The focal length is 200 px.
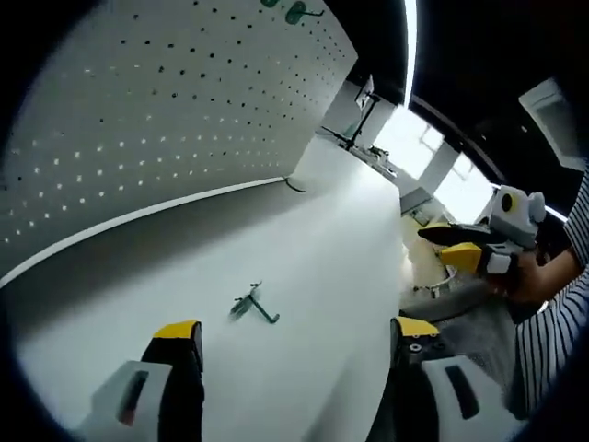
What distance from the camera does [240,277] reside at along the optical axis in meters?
0.210

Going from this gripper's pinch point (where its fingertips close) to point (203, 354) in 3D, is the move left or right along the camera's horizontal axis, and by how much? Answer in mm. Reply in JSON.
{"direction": "left", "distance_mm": 76}

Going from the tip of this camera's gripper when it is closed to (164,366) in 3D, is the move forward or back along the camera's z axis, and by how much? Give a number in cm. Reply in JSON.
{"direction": "back", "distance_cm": 7.4}

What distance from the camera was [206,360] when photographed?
0.124 metres

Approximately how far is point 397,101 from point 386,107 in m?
0.382

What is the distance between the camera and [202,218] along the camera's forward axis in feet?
0.814

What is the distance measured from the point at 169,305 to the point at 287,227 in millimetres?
221

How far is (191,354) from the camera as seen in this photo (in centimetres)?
6.6

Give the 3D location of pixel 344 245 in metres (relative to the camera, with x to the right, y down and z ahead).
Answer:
(0.094, 0.031, 0.367)

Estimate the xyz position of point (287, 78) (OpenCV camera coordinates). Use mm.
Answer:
(-13, -231, 233)

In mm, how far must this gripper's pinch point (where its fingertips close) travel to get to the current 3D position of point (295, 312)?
93

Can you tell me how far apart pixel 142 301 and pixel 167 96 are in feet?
0.652

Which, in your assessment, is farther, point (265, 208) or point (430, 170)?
point (430, 170)

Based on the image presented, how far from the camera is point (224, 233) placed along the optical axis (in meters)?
0.249

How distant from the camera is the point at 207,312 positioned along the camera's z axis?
0.159m

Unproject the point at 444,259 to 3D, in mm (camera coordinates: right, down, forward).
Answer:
(139, 28, 141)

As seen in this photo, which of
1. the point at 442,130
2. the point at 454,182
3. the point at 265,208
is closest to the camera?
the point at 265,208

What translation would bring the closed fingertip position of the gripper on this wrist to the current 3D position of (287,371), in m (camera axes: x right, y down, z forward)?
(-0.005, 0.082, 0.023)

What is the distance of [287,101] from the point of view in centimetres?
27.5

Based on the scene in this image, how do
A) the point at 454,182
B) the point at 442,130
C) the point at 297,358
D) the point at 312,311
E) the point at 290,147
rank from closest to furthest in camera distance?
the point at 297,358 < the point at 312,311 < the point at 290,147 < the point at 442,130 < the point at 454,182

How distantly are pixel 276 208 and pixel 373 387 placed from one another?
1.059 feet

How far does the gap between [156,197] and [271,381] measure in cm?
24.6

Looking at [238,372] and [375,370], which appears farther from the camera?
[375,370]

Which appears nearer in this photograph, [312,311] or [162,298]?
[162,298]

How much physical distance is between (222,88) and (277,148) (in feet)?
0.631

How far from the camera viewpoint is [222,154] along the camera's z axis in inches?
9.99

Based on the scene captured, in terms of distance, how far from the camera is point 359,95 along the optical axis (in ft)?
4.914
